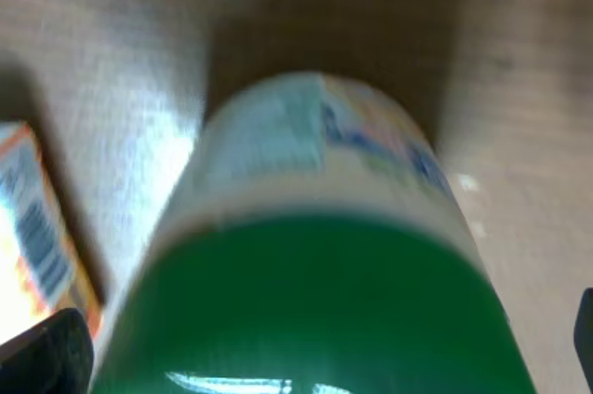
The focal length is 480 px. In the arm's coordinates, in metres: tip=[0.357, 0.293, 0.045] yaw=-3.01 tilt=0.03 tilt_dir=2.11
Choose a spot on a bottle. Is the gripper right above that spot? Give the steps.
Bottle: pixel (312, 323)
Where the gripper would land: (320, 204)
Gap right in the image ≈ -0.001 m
Gap up in the image ≈ 0.029 m (measured in the arm's xy plane; from this camera angle, the point appears below the landing spot)
Image right, in the arm's axes = (cos(yaw), sin(yaw)) = (cos(-3.01), sin(-3.01)) = (-0.991, -0.131)
Image up, in the arm's axes = (-sin(yaw), cos(yaw)) = (0.131, -0.991)
Move = gap right × image right + gap up × image up = -0.001 × (-0.991, -0.131) + 0.029 × (0.131, -0.991) = (0.005, -0.029) m
Target = tip + move = (0.357, 0.293) + (0.005, -0.029) = (0.362, 0.264) m
Distance to move = √(0.005² + (-0.029)²) = 0.029 m
Lined up (within 0.02 m)? 0.029 ≥ 0.02, so no
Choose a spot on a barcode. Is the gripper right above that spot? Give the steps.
Barcode: pixel (51, 265)
Where the gripper would land: (320, 204)
Gap right in the image ≈ -0.074 m
Gap up in the image ≈ -0.010 m
Image right, in the arm's axes = (cos(yaw), sin(yaw)) = (cos(-3.01), sin(-3.01)) = (-0.991, -0.131)
Image up, in the arm's axes = (-sin(yaw), cos(yaw)) = (0.131, -0.991)
Move = gap right × image right + gap up × image up = -0.074 × (-0.991, -0.131) + (-0.010) × (0.131, -0.991) = (0.072, 0.020) m
Target = tip + move = (0.357, 0.293) + (0.072, 0.020) = (0.429, 0.313) m
Distance to move = √(0.072² + 0.020²) = 0.075 m
Lined up (within 0.02 m)? 0.075 ≥ 0.02, so no
